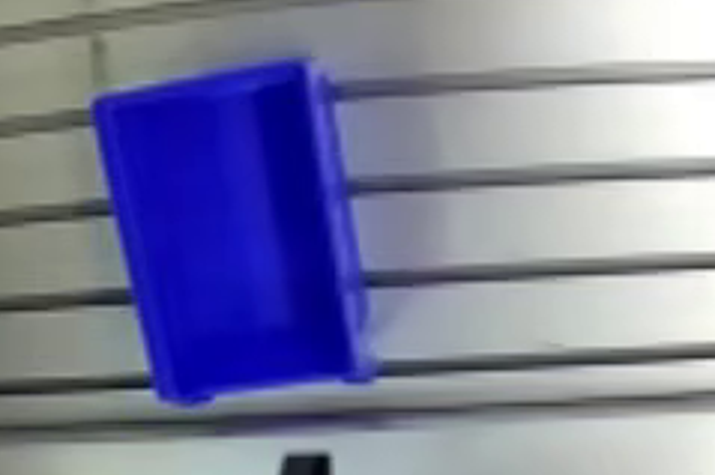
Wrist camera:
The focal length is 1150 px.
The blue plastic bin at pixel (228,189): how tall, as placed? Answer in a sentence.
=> It's 7.4cm tall.
